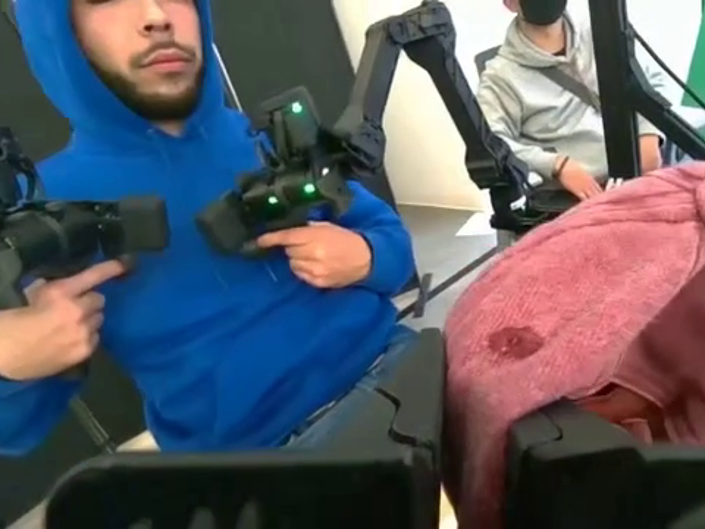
How far does the camera sit from the spot at (329, 62)? -> About 7.5 ft
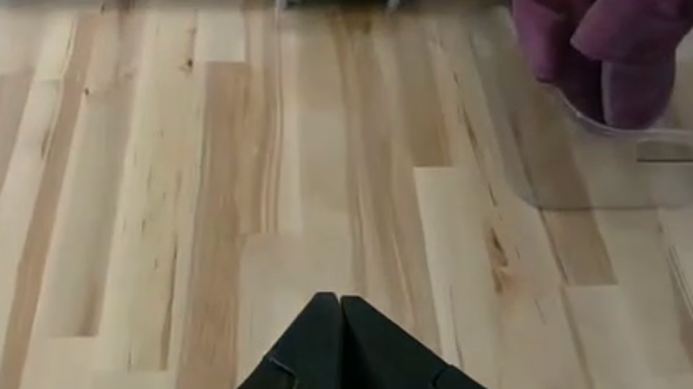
How far does the camera sit from the spot at (78, 221)? -> About 1.2 ft
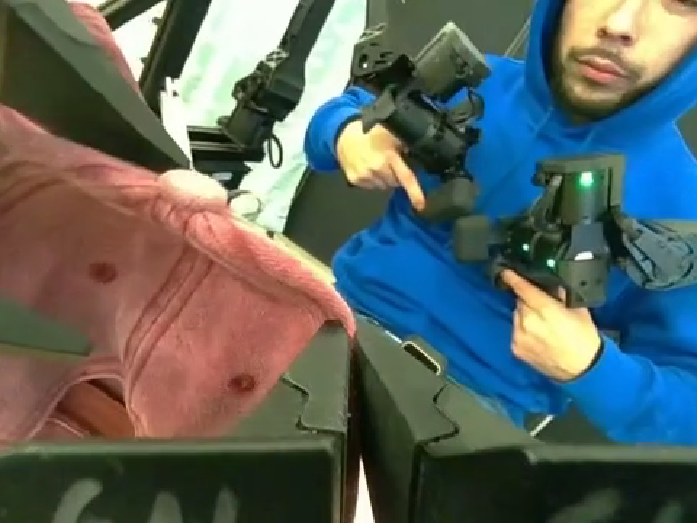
How far does the camera sit from the spot at (429, 140)? -> About 1.9 ft
